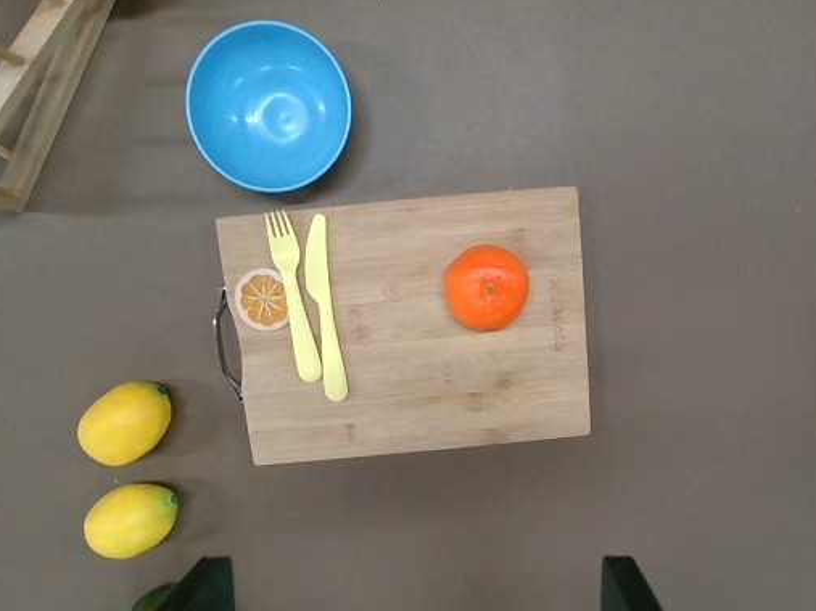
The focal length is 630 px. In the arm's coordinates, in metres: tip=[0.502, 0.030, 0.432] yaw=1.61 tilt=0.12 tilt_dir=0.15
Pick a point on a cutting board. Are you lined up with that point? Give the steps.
Cutting board: pixel (433, 383)
Going straight down, the gripper lands at: (441, 307)
Error right in the picture ≈ -0.010 m
Error up in the picture ≈ -0.073 m
Picture right, in the arm's axes = (cos(yaw), sin(yaw)) = (cos(1.61), sin(1.61)) = (-0.039, 0.999)
Picture up, in the arm's axes = (-sin(yaw), cos(yaw)) = (-0.999, -0.039)
Move = error right · picture right + error up · picture up = -0.010 · (-0.039, 0.999) + (-0.073) · (-0.999, -0.039) = (0.073, -0.007) m
Target = tip + move = (0.502, 0.030) + (0.073, -0.007) = (0.575, 0.023) m
Length of the move = √(0.073² + (-0.007)²) = 0.073 m
Lined up (within 0.02 m)? 0.073 ≥ 0.02, so no
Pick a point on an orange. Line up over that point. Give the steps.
Orange: pixel (488, 278)
Going straight down, the gripper lands at: (441, 307)
Error right in the picture ≈ 0.041 m
Error up in the picture ≈ 0.031 m
Picture right, in the arm's axes = (cos(yaw), sin(yaw)) = (cos(1.61), sin(1.61)) = (-0.039, 0.999)
Picture up, in the arm's axes = (-sin(yaw), cos(yaw)) = (-0.999, -0.039)
Move = error right · picture right + error up · picture up = 0.041 · (-0.039, 0.999) + 0.031 · (-0.999, -0.039) = (-0.033, 0.040) m
Target = tip + move = (0.502, 0.030) + (-0.033, 0.040) = (0.469, 0.070) m
Length of the move = √((-0.033)² + 0.040²) = 0.052 m
Already lined up (within 0.02 m)? 0.052 ≥ 0.02, so no
